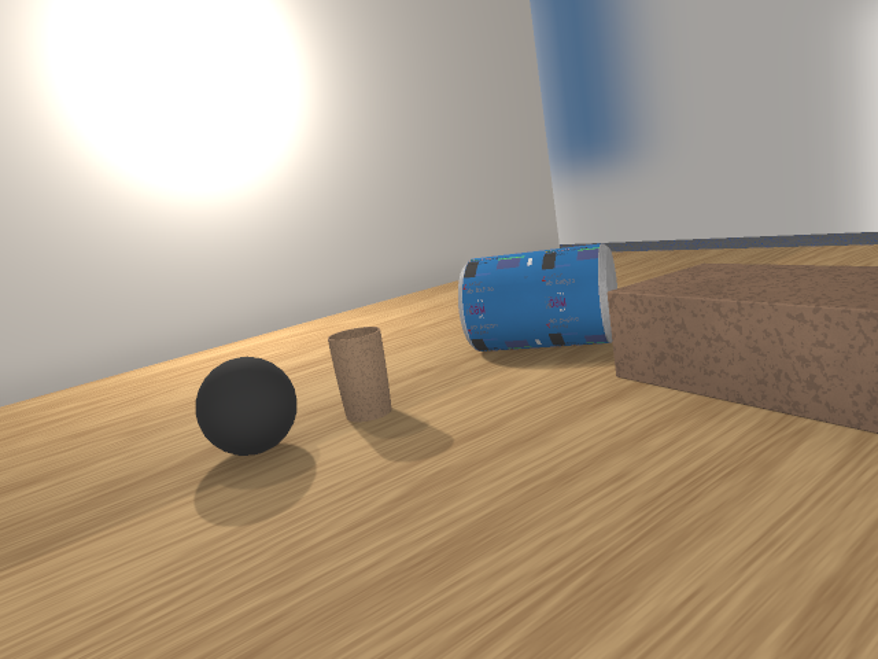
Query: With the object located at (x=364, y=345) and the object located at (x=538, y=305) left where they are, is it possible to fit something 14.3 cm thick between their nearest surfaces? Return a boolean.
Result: False
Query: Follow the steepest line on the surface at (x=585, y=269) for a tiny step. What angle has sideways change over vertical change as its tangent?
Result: Roughly 40 degrees
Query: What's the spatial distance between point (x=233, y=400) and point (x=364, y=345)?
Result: Roughly 8.4 cm
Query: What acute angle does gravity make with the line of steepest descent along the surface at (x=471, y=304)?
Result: Roughly 13 degrees
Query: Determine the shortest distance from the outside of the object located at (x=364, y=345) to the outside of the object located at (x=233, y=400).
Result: Roughly 2.9 cm
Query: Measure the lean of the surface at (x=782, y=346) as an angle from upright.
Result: Roughly 0 degrees
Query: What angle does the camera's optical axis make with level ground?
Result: Roughly 12 degrees
